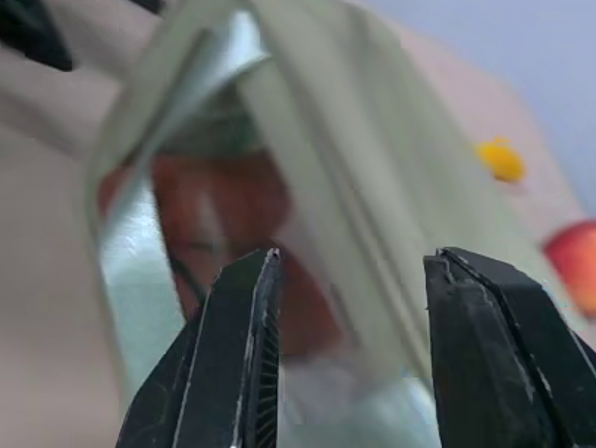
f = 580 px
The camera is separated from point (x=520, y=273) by 8.3 cm.
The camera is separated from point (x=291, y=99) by 17.2 cm.
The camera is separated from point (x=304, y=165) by 16.4 cm.
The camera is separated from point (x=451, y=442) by 8.0 cm.
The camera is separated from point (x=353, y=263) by 14.9 cm.
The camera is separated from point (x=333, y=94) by 17.3 cm.
